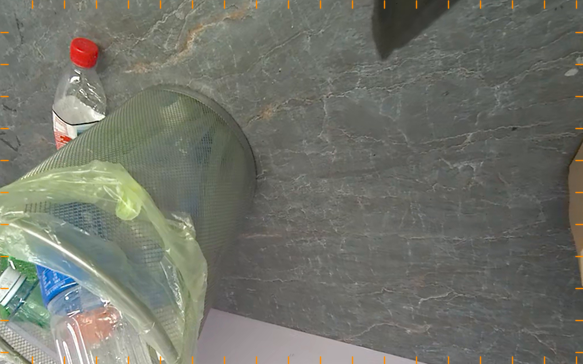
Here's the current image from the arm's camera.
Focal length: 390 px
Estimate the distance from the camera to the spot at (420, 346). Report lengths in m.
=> 0.61
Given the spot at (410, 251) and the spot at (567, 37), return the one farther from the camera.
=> spot at (410, 251)
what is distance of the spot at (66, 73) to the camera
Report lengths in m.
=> 0.47
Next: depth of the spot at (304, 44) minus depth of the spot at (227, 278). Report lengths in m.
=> -0.21
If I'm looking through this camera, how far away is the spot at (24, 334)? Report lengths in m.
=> 0.37
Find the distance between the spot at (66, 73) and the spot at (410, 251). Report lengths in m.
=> 0.48
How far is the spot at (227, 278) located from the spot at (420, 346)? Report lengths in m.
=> 0.30
